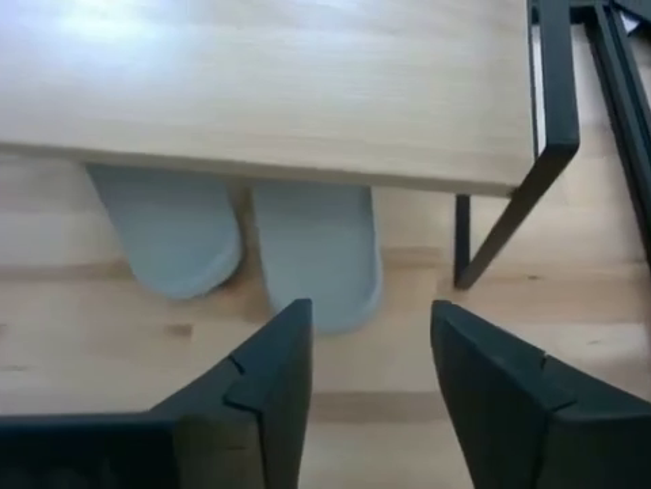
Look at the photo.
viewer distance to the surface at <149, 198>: 32.2 cm
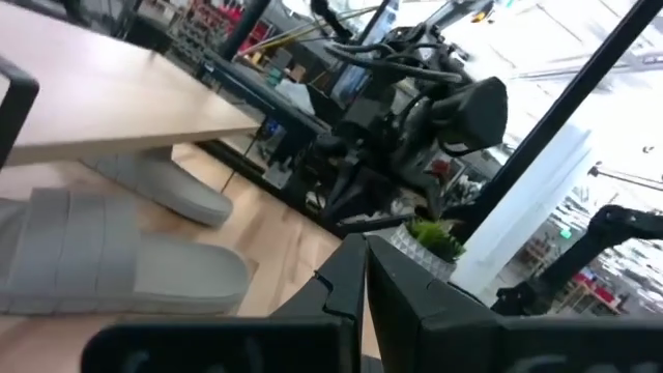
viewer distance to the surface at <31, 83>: 12.5 cm
